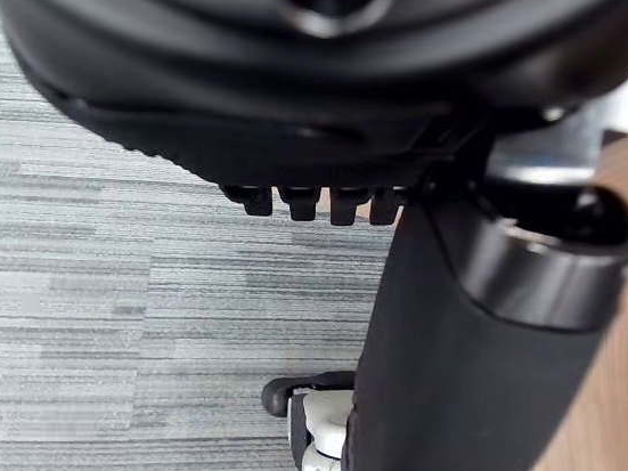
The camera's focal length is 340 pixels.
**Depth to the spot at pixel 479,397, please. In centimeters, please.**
It's 5 cm away.

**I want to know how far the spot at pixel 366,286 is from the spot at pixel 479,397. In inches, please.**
Around 22 in.

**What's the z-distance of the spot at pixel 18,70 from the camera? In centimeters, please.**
Depth: 64 cm.

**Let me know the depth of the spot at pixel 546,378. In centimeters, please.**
The depth is 4 cm.

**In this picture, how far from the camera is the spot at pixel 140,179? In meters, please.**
Roughly 0.61 m from the viewpoint.

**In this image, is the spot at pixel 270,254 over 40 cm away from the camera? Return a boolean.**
True

